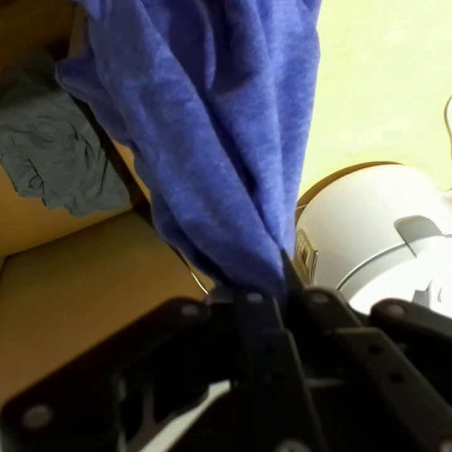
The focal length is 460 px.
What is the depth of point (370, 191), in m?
0.725
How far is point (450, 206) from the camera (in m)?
0.721
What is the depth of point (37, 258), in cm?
127.2
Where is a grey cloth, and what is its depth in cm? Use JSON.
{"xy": [38, 132], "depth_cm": 93.4}
